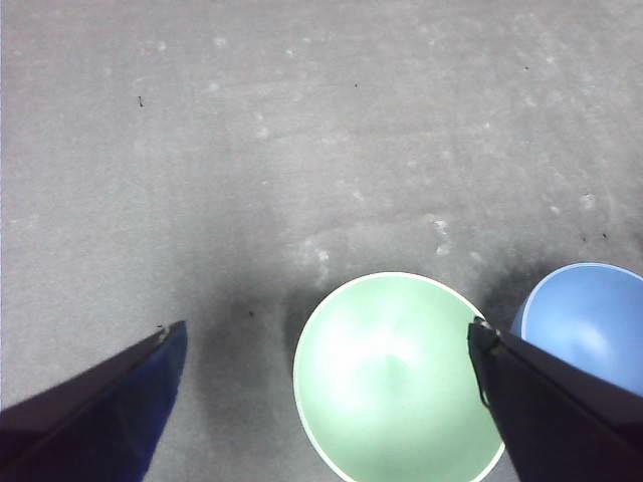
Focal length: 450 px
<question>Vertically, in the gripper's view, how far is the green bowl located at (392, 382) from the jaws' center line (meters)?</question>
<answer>down by 0.165 metres</answer>
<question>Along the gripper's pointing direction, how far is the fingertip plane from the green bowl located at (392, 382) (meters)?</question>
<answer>0.192 metres</answer>
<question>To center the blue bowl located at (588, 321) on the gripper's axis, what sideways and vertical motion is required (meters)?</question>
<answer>right by 0.231 metres / down by 0.139 metres</answer>
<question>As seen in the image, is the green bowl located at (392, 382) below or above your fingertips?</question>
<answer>below</answer>
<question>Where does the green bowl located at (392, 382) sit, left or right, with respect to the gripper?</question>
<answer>right</answer>
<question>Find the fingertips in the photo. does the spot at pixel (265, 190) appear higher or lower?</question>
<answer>higher</answer>
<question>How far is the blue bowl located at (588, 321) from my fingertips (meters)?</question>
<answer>0.364 metres</answer>
